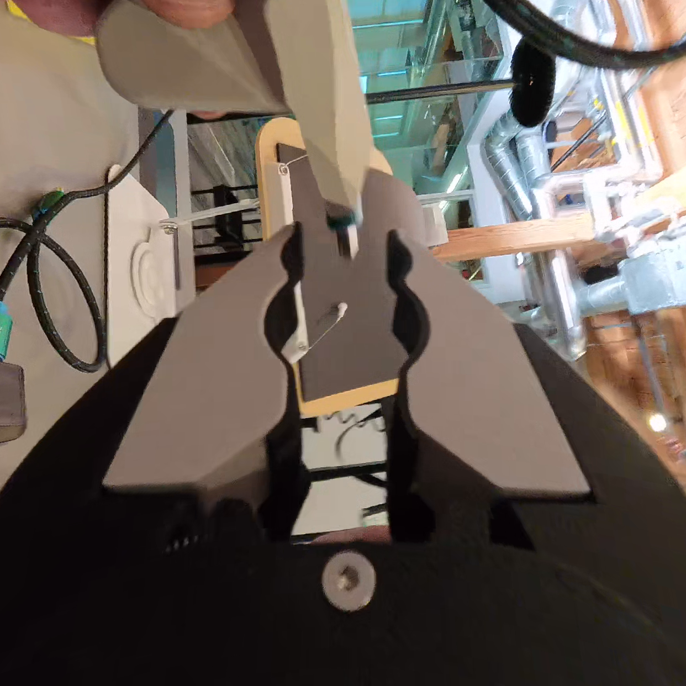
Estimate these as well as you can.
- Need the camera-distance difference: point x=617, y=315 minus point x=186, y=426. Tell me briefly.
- 3732 millimeters farther.
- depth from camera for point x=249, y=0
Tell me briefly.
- Close to 84 millimeters.
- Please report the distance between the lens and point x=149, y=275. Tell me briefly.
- Estimated at 500 millimeters.
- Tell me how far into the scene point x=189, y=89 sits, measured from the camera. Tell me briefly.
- The camera is 95 millimeters from point x=189, y=89.
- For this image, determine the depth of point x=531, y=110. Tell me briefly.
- I'd say 1815 millimeters.
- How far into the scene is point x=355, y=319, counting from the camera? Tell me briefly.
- Looks like 542 millimeters.
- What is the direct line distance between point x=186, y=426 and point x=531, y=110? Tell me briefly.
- My estimate is 2210 millimeters.
